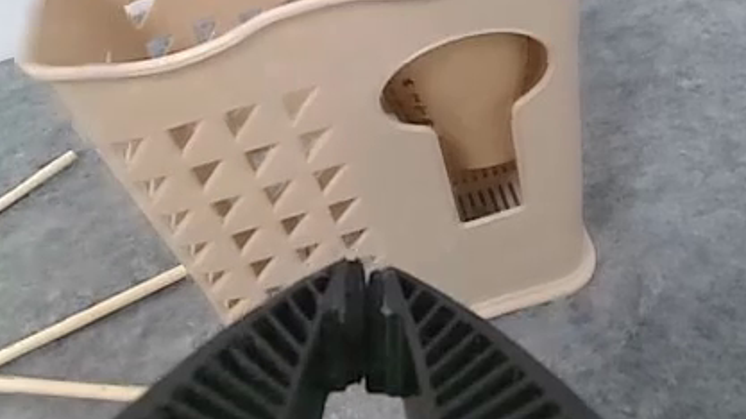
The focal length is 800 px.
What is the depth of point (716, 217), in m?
0.316
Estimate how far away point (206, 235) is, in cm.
24.5
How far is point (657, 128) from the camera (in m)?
0.355
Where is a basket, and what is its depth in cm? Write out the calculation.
Location: (308, 169)
Endpoints: (68, 110), (578, 92)
Size in pixels = √((578 − 68)² + (110 − 92)²) = 510 px
True size ≈ 14.2 cm
Distance from the camera = focal length × true size / size in pixels = 800 × 14.2 / 510 = 22.3 cm
